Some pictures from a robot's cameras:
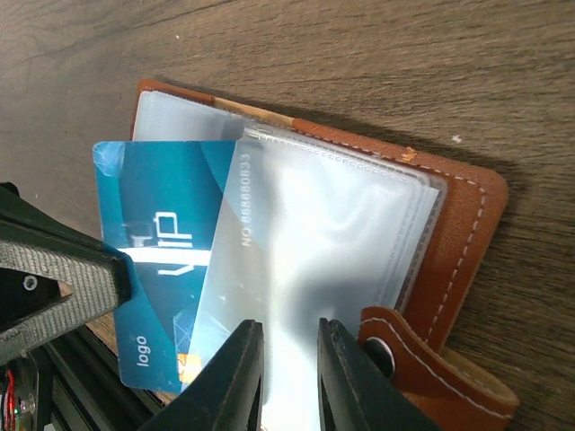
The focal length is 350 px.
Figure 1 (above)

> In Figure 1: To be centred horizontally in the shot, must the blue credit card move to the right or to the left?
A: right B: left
A: right
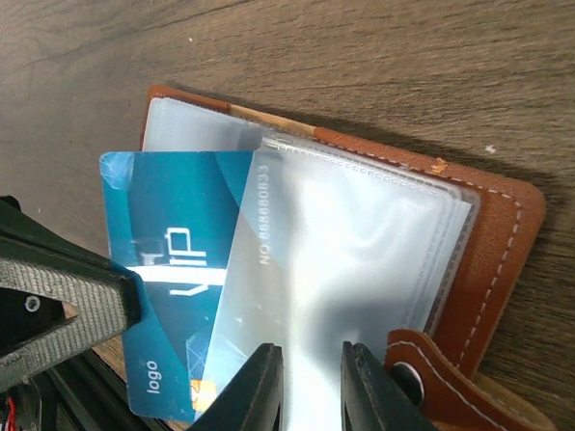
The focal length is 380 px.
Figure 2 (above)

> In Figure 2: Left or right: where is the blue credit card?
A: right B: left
B: left
